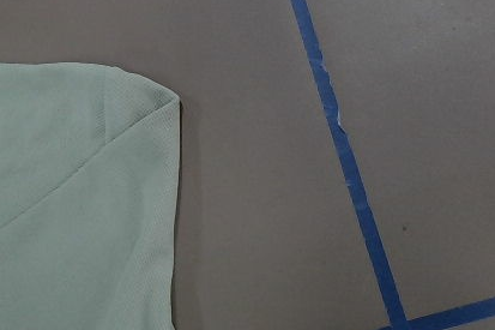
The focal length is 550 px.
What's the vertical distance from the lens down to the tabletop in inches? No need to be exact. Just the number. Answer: 14
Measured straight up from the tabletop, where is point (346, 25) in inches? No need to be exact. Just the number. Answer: 0
